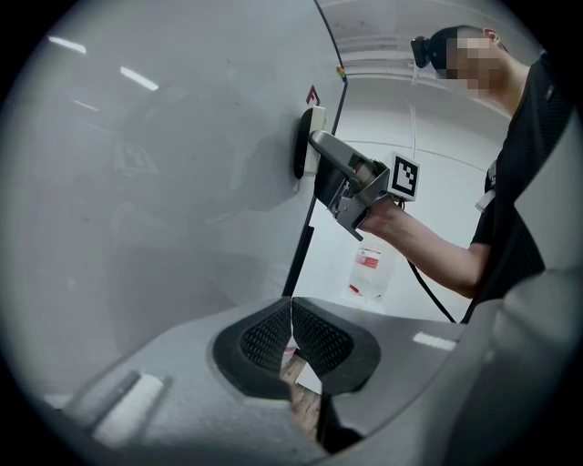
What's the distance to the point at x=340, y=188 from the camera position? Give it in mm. ~229 millimeters
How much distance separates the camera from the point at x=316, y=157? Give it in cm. ~19.5 centimeters
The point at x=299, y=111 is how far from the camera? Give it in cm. ~19.9 centimeters
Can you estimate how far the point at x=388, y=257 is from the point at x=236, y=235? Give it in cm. ~92.1 centimeters
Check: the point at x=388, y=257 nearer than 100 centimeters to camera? yes
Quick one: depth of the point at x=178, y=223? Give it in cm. ~10.8 centimeters
